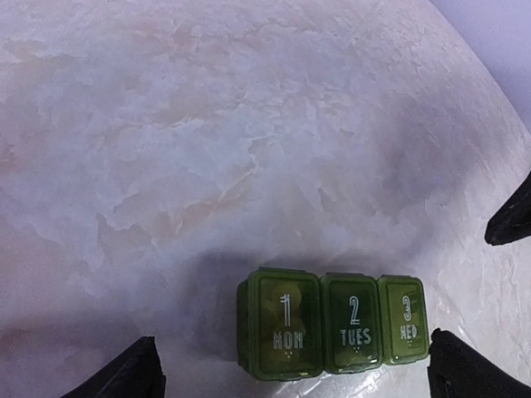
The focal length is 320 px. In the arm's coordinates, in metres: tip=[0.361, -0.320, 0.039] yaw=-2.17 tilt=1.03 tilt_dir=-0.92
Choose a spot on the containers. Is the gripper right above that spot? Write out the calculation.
Containers: at (331, 323)
Where the gripper would land: (283, 355)
Offset right in the picture ≈ 0.020 m
Offset up in the picture ≈ 0.012 m
Picture right, in the arm's axes = (cos(yaw), sin(yaw)) = (cos(-2.17), sin(-2.17)) = (-0.564, -0.826)
Picture up, in the arm's axes = (-sin(yaw), cos(yaw)) = (0.826, -0.564)
Move = offset right * picture right + offset up * picture up = 0.020 * (-0.564, -0.826) + 0.012 * (0.826, -0.564) = (-0.001, -0.023) m
Goal = tip + move = (0.361, -0.320) + (-0.001, -0.023) = (0.360, -0.343) m
Distance to move = sqrt((-0.001)^2 + (-0.023)^2) = 0.023 m
Lined up (within 0.02 m)? 0.023 >= 0.02, so no
